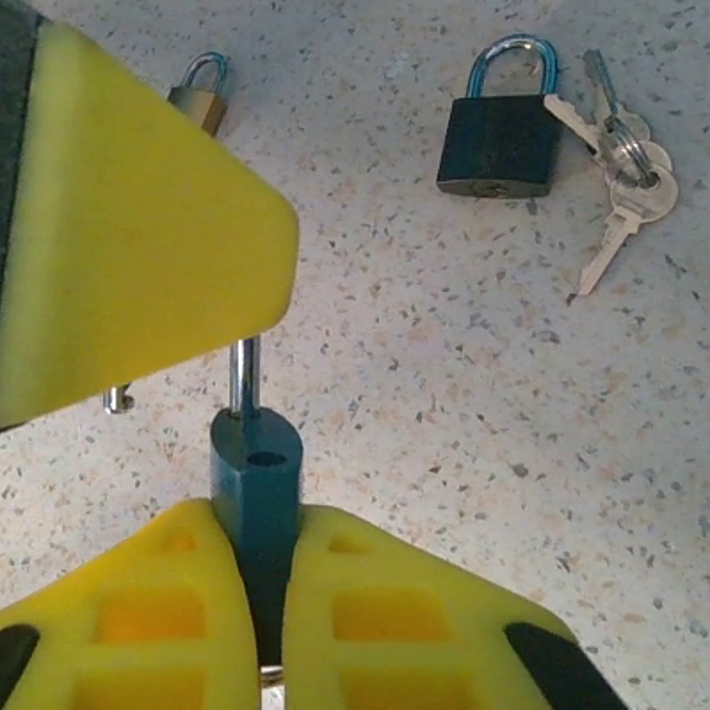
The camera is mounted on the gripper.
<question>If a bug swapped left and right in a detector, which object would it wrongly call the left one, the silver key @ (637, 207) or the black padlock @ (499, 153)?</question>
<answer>The silver key</answer>
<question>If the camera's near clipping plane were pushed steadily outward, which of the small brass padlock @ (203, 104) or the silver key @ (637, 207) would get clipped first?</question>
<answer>The silver key</answer>
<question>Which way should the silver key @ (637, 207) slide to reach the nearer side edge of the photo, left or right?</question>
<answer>Right</answer>
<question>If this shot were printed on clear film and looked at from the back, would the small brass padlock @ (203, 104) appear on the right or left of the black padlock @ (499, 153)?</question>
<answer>Right</answer>
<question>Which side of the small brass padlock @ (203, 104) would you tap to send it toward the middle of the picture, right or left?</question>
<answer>Left</answer>
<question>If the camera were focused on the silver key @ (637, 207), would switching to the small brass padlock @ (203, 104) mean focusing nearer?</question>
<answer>No</answer>
